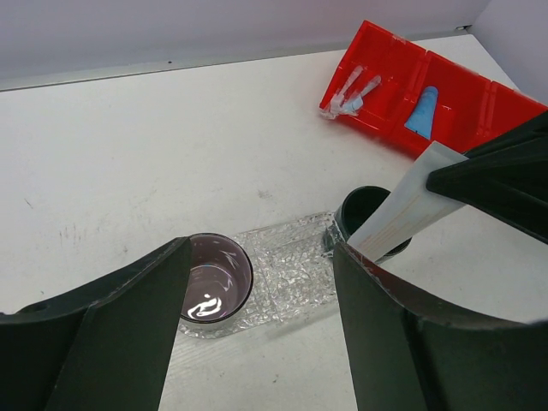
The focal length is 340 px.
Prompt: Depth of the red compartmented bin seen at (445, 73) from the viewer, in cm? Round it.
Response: Its depth is about 58cm.

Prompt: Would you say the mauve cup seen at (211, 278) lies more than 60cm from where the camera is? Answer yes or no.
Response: no

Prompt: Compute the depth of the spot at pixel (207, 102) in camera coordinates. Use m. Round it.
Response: It's roughly 0.53m from the lens.

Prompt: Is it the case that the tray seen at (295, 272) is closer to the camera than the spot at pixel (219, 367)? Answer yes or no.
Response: no

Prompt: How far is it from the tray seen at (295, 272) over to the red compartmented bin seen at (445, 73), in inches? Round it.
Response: Just about 17in.

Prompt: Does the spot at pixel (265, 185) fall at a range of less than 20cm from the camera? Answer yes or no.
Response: no

